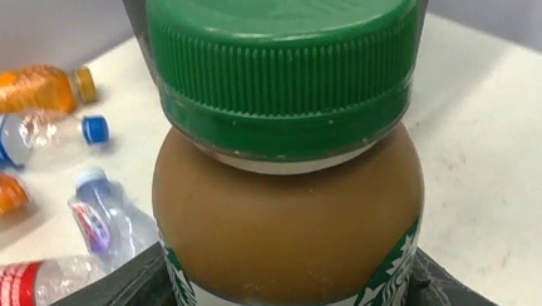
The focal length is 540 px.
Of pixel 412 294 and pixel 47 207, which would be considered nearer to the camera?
pixel 412 294

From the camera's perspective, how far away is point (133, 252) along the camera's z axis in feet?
1.649

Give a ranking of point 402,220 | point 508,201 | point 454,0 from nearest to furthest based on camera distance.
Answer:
point 402,220 → point 508,201 → point 454,0

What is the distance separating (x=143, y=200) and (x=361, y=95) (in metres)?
0.522

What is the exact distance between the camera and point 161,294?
111 millimetres

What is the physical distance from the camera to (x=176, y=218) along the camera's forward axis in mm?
88

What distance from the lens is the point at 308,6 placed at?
0.069m

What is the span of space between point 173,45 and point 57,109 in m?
0.584

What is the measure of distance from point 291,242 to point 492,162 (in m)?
0.542

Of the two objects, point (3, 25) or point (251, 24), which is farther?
point (3, 25)

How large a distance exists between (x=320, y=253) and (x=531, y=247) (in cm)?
47.5

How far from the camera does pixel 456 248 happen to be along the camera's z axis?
0.492 metres

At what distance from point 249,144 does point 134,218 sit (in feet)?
1.565

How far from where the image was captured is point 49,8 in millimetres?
687

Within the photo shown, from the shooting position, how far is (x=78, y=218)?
523mm

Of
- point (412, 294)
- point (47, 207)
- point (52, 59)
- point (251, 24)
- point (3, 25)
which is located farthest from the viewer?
point (52, 59)

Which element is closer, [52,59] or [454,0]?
[52,59]

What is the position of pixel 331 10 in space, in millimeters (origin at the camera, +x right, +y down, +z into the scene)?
(8, -18, 68)

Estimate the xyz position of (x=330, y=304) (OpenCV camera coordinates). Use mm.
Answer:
(10, 25, 87)

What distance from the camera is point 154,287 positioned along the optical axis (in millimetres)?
109

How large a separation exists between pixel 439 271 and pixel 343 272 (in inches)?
1.42

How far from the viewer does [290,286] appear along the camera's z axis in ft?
0.273

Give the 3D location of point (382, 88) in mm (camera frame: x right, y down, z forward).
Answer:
(15, -8, 72)
